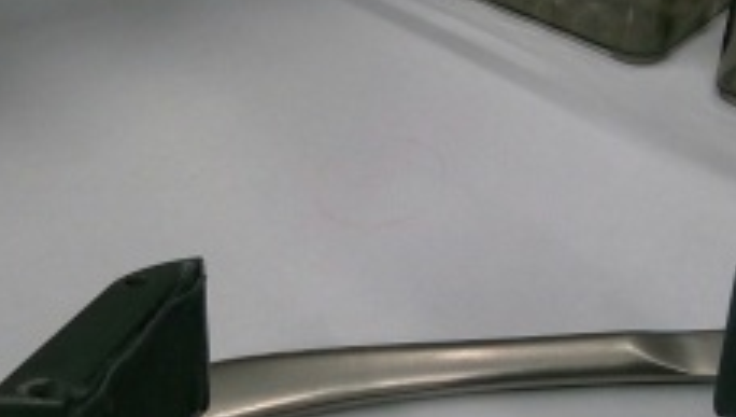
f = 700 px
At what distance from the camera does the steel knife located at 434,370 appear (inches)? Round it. 6 in
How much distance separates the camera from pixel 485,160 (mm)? 204 mm
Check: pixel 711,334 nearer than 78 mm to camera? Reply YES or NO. NO
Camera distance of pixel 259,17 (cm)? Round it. 29 cm
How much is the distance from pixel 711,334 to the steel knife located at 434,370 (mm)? 60 mm
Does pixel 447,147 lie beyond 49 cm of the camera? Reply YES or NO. NO
